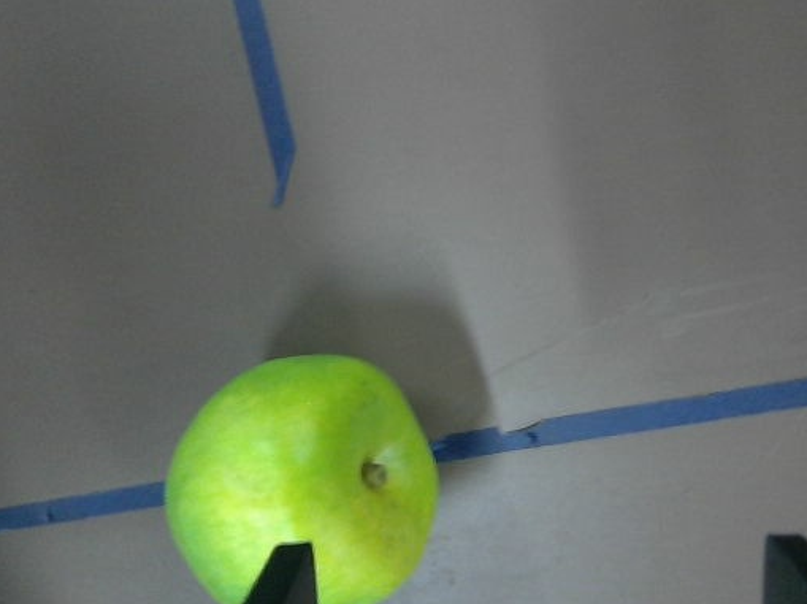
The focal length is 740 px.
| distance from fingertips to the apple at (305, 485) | 8cm. |
